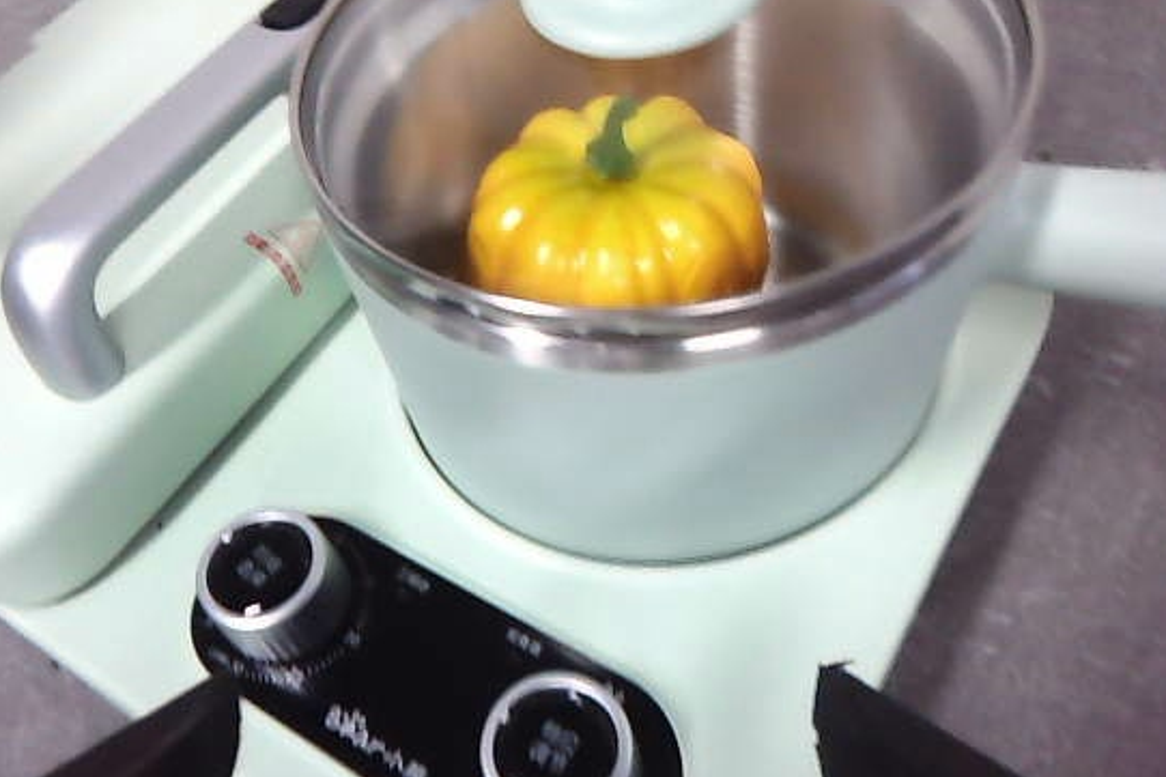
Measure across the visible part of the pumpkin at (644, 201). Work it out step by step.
Physical size ≈ 7.3 cm
Endpoints: (474, 201), (762, 201)
Size in the image = 762 - 474 = 288 px
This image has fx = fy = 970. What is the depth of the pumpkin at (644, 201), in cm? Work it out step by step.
Distance from the camera = focal length × physical size / size in the image = 970 × 7.3 / 288 = 24.6 cm
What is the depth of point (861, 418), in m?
0.210
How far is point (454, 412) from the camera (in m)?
0.220
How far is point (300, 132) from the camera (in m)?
0.208
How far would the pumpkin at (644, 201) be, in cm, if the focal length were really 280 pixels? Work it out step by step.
Distance from the camera = focal length × physical size / size in the image = 280 × 7.3 / 288 = 7.1 cm
